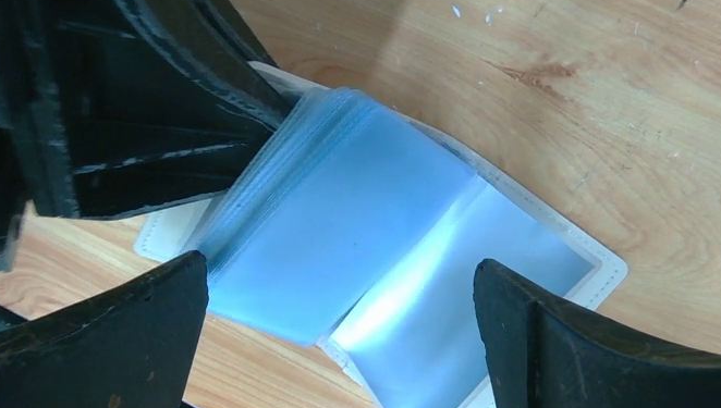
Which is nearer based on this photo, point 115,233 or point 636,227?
point 636,227

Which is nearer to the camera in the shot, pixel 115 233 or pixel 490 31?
pixel 490 31

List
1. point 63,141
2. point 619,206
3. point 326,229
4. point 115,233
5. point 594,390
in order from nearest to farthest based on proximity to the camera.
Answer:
point 594,390 < point 63,141 < point 326,229 < point 619,206 < point 115,233

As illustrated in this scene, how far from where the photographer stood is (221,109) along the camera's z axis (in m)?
0.120

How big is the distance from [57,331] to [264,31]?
125 millimetres

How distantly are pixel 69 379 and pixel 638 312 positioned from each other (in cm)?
18.1

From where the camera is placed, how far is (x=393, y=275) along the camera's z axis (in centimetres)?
17.6

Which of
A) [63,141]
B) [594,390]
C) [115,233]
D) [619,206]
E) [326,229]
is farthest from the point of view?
[115,233]

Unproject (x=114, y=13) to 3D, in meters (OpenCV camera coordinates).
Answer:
(-0.045, -0.035, 0.085)

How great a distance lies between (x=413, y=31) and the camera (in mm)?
162

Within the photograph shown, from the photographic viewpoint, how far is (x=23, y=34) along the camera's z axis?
75 millimetres

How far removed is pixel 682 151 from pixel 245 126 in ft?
0.467

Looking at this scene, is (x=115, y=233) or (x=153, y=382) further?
(x=115, y=233)

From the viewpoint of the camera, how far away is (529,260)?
0.167 m

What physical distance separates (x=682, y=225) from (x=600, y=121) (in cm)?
4.7

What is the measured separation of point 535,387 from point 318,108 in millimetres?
82

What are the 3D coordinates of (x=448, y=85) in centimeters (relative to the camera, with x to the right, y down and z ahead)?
(3.1, -4.2, 16.5)

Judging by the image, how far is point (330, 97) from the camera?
120 mm

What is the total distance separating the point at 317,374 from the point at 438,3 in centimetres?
16.0

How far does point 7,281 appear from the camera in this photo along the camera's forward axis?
0.752ft

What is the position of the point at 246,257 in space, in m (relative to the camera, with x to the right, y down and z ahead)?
(-0.035, 0.016, 0.142)

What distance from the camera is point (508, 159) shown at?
0.550 feet

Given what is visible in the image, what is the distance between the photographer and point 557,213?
0.555 ft
